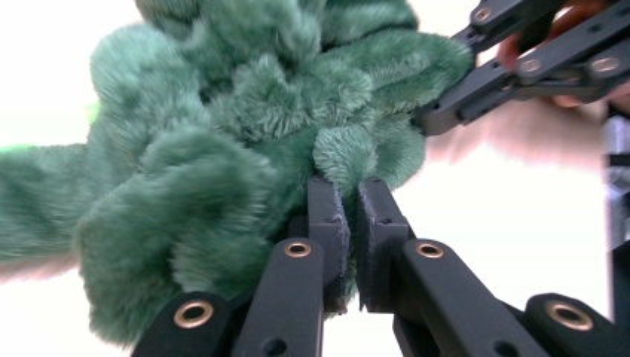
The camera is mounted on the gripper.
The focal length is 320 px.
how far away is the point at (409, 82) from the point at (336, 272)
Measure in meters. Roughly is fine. Approximately 0.07 m.
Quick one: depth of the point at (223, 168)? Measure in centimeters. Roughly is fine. Approximately 8 cm.
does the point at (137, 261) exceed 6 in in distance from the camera No.
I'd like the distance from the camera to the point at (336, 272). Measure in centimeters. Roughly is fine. Approximately 8 cm.
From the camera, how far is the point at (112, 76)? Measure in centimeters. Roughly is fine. Approximately 8 cm.
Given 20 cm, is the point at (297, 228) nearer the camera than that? Yes.
